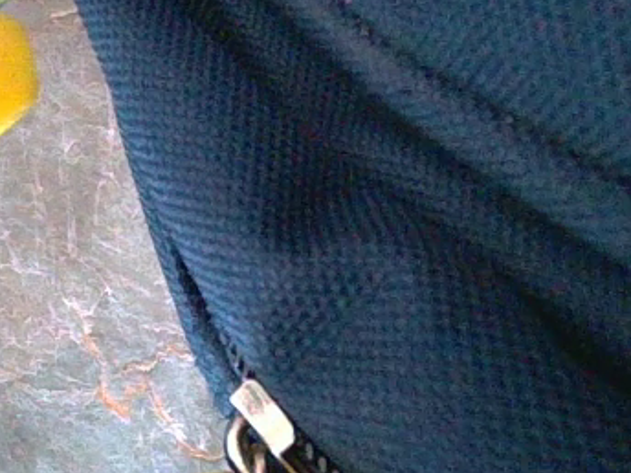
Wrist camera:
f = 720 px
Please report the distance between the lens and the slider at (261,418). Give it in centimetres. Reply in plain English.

The estimated depth of the slider at (261,418) from the camera is 7.2 centimetres.

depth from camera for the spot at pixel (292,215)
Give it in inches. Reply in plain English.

From the lens, the spot at pixel (292,215) is about 2.8 inches away.

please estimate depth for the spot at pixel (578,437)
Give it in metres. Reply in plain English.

The camera is separated from the spot at pixel (578,437) by 0.059 metres.

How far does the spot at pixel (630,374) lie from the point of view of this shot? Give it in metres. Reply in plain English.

The spot at pixel (630,374) lies at roughly 0.068 metres from the camera.

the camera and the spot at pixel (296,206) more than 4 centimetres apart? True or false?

True.

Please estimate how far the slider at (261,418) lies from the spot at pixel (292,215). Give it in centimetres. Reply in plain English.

The slider at (261,418) and the spot at pixel (292,215) sit about 2.1 centimetres from each other.

